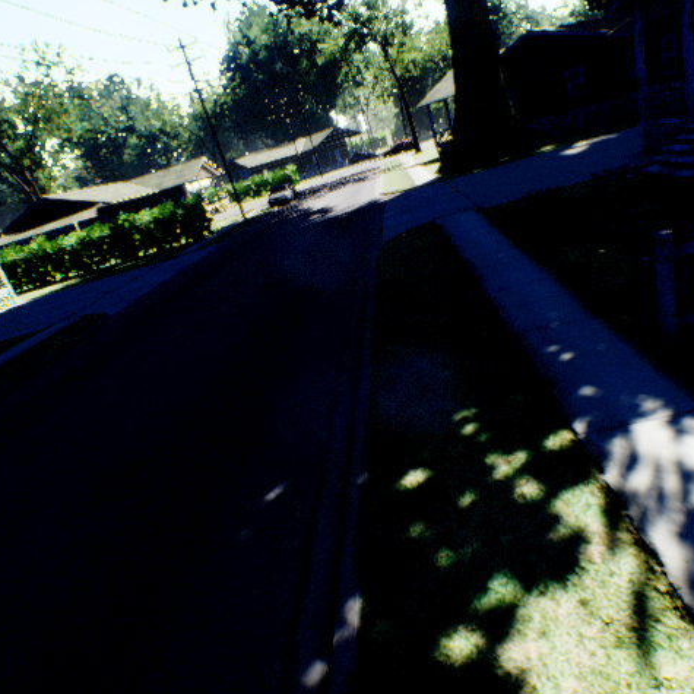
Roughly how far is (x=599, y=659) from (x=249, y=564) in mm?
2686

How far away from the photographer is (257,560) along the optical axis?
164 inches

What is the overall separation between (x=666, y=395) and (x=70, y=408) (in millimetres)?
9359

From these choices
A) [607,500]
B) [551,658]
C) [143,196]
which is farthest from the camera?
[143,196]

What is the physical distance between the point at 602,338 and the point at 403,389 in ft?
7.98

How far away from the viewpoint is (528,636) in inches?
112

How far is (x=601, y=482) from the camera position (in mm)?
3640

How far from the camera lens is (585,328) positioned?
5816 millimetres

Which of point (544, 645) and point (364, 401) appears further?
point (364, 401)

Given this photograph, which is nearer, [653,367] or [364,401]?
[653,367]

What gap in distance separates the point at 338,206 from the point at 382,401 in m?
23.0

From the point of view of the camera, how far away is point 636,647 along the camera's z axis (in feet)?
8.57

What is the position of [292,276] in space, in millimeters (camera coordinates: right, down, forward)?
(-1567, -2111, 13570)

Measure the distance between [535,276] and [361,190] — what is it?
85.9 feet

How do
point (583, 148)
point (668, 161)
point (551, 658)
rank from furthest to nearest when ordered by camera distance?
point (583, 148) → point (668, 161) → point (551, 658)

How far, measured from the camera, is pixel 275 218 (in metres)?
31.3

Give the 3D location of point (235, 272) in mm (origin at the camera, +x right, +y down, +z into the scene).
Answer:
(-3986, -2765, 16785)

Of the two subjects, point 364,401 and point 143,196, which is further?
point 143,196

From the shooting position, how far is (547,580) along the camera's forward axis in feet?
10.1

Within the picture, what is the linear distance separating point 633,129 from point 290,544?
25401 millimetres

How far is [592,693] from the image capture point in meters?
2.50

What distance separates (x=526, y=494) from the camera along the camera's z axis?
148 inches

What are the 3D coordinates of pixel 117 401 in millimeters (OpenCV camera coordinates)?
(-4103, 921, 8578)
